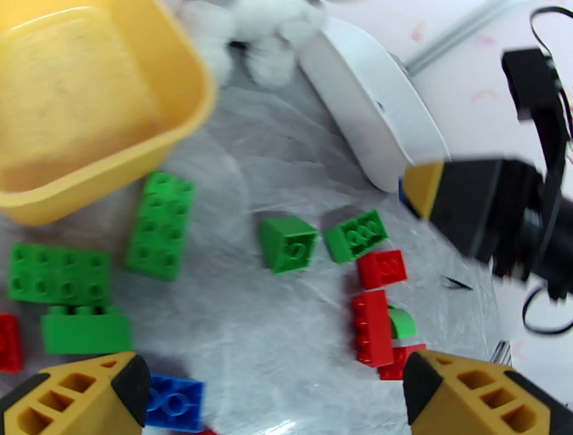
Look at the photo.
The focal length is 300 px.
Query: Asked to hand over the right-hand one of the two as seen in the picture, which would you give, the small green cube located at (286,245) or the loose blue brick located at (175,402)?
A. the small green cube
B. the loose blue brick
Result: A.
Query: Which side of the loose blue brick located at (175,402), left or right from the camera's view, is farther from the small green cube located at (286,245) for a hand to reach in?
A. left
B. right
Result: A.
